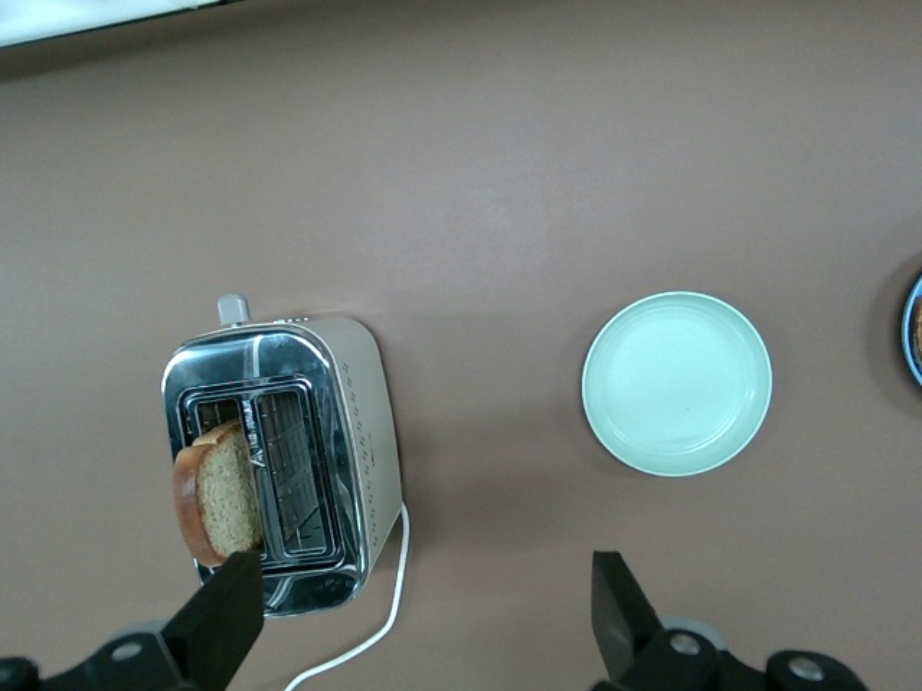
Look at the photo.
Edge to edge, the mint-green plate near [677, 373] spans 7.8in.
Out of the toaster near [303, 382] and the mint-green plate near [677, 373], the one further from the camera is the mint-green plate.
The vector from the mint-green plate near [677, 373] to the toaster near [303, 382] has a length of 15.5in.
